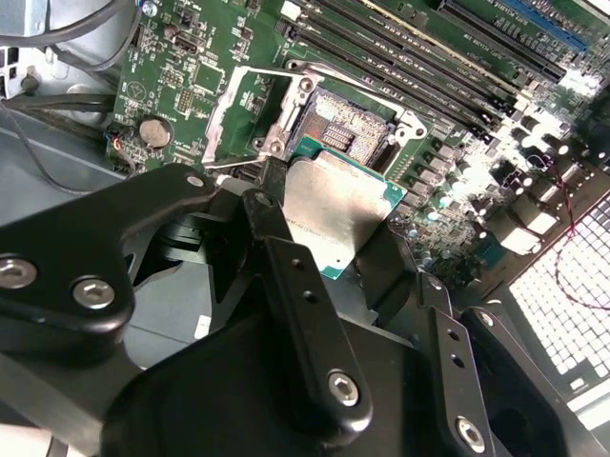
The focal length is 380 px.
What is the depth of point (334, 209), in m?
0.150
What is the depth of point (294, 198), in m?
0.147
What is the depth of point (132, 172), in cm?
27.0
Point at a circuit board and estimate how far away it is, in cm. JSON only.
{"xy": [477, 70], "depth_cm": 22.5}
